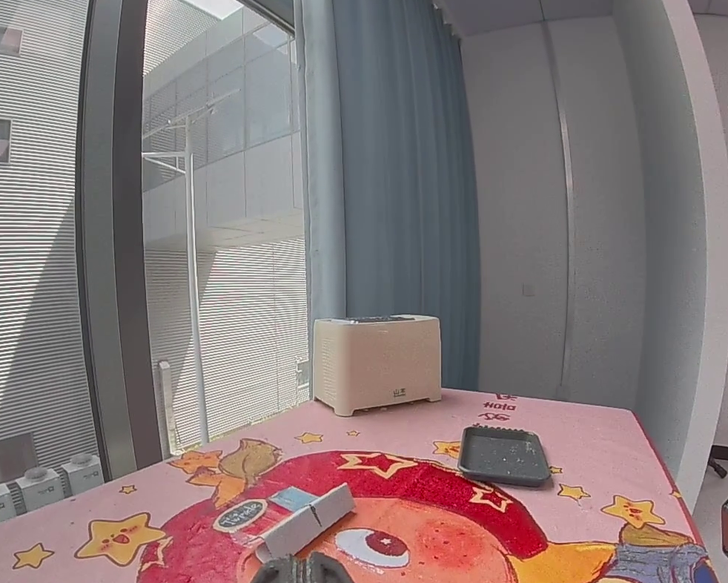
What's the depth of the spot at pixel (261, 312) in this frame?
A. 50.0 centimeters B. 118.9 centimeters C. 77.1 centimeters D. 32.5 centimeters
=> B. 118.9 centimeters
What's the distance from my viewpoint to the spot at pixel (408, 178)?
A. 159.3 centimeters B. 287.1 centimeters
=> A. 159.3 centimeters
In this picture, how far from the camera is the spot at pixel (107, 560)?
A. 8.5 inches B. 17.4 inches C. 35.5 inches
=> A. 8.5 inches
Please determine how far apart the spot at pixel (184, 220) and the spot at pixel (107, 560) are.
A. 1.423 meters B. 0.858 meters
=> B. 0.858 meters
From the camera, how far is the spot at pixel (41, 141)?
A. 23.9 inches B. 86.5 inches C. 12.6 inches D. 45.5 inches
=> A. 23.9 inches
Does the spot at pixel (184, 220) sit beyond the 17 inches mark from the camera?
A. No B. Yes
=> B. Yes
